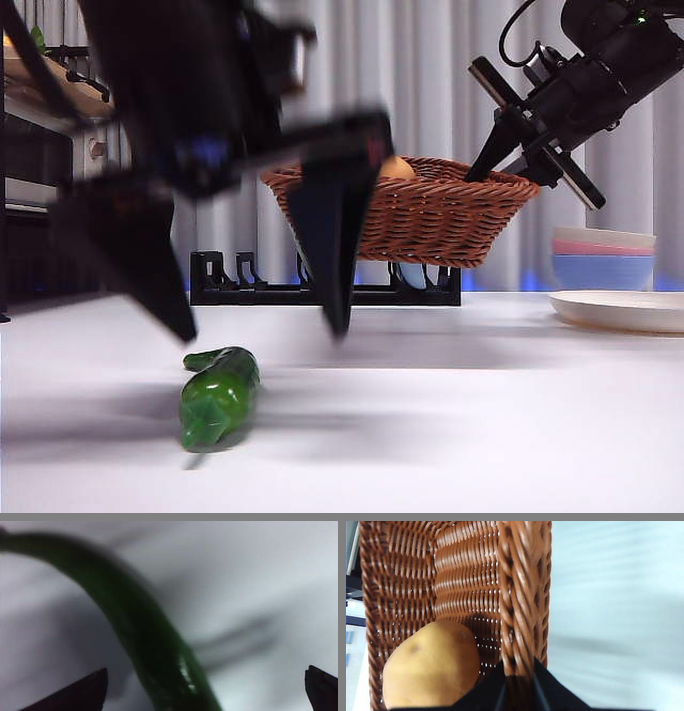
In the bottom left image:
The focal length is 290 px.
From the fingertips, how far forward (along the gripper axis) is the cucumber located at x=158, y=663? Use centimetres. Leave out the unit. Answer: 1.9
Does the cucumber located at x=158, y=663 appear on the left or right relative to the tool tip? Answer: left
